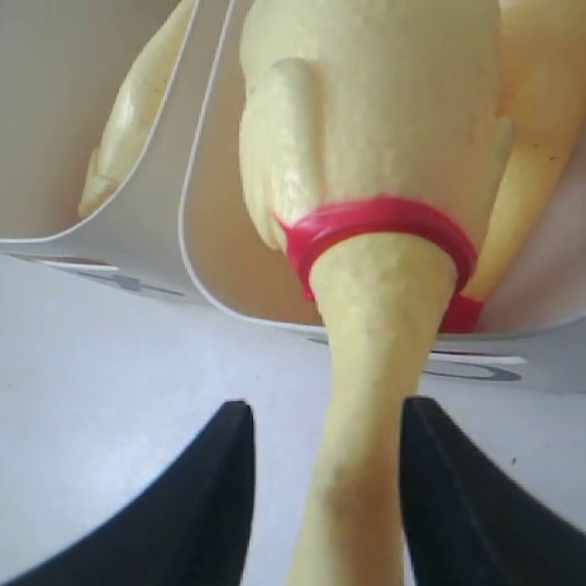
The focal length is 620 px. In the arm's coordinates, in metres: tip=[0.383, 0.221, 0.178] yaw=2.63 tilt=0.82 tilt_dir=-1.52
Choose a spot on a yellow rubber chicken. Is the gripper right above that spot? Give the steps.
Yellow rubber chicken: at (375, 146)
Spot straight below the gripper: (357, 447)
Offset right in the image: about 0.000 m
Offset up in the image: about 0.077 m
Image right, in the arm's axes = (cos(yaw), sin(yaw)) = (cos(2.63), sin(2.63)) = (-0.872, 0.490)
Image up, in the arm's axes = (-sin(yaw), cos(yaw)) = (-0.490, -0.872)
Move = offset right * image right + offset up * image up = 0.000 * (-0.872, 0.490) + 0.077 * (-0.490, -0.872) = (-0.038, -0.067) m
New position = tip + move = (0.383, 0.221) + (-0.038, -0.067) = (0.345, 0.154) m
Distance to move = sqrt((-0.038)^2 + (-0.067)^2) = 0.077 m
Lined up (within 0.02 m)? 0.077 >= 0.02, so no
